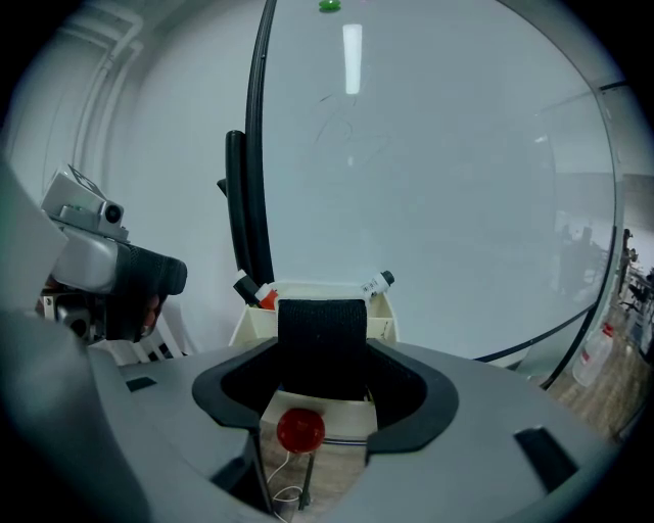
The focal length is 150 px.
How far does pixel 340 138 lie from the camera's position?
11.6cm

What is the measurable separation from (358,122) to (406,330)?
0.726 feet

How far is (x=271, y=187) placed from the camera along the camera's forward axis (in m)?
0.138

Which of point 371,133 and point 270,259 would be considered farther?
point 270,259

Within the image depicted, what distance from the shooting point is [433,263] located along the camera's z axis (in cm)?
13.4

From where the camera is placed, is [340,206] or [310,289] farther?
[310,289]

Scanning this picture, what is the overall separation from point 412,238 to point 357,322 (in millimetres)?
96

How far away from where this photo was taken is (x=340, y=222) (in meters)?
0.138

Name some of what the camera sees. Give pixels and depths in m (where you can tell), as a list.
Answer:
- black eraser [321,342]: 0.084 m
- red knob [299,429]
- whiteboard box [254,325]: 0.120 m

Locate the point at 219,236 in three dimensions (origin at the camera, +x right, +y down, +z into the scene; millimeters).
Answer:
(-135, -32, 172)

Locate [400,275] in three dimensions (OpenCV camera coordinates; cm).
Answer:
(7.3, 1.3, 14.2)

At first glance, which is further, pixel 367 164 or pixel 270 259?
pixel 270 259

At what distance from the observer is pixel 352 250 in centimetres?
14.3

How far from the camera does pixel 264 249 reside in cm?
15.5

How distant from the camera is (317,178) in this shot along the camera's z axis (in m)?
0.129

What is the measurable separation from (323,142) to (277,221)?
0.086m

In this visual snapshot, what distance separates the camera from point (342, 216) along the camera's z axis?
0.136m

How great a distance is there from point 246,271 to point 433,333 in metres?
0.231
